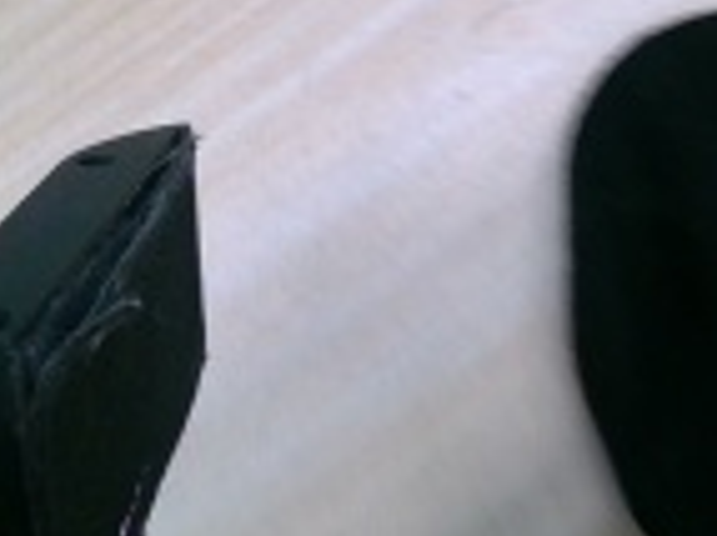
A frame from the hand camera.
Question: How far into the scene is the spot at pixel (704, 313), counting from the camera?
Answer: about 15.0 cm

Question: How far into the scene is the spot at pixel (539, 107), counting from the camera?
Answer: about 16.8 cm

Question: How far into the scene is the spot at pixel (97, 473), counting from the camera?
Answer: about 8.5 cm

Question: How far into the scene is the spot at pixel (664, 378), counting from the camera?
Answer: about 14.9 cm

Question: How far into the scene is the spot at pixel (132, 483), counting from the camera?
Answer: about 9.3 cm

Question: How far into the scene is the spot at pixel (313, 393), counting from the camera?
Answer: about 15.8 cm

